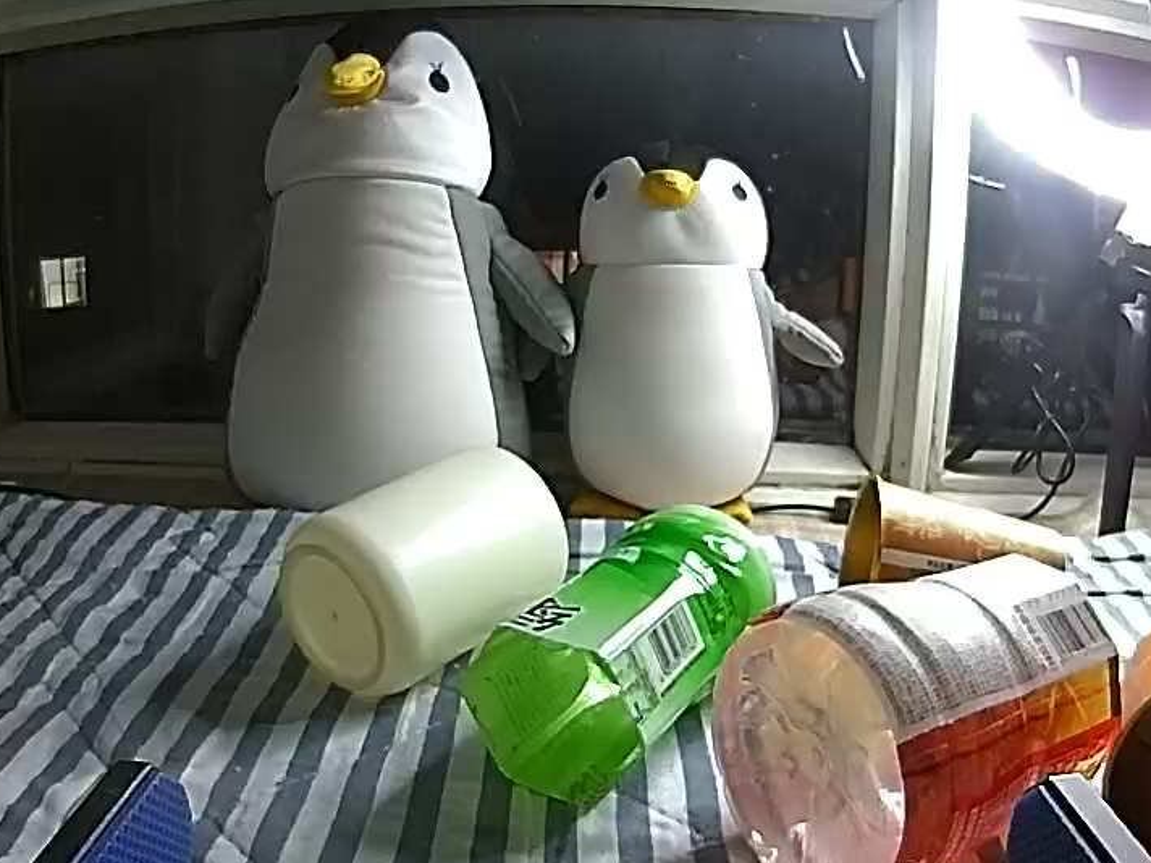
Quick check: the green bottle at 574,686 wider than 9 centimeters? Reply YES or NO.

NO.

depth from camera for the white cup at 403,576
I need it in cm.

33.8 centimeters.

